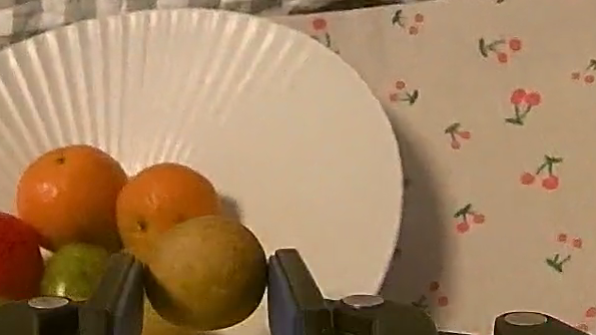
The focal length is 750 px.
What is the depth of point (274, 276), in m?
0.126
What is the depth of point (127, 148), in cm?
30.4
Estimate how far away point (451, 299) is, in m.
0.224
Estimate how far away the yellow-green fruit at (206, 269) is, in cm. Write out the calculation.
True span: about 2.2 cm
Edges: (206, 216), (206, 330)
Span in pixels = 330 - 216 = 114 px
Depth = focal length * true span / span in pixels = 750 * 2.2 / 114 = 14.5 cm
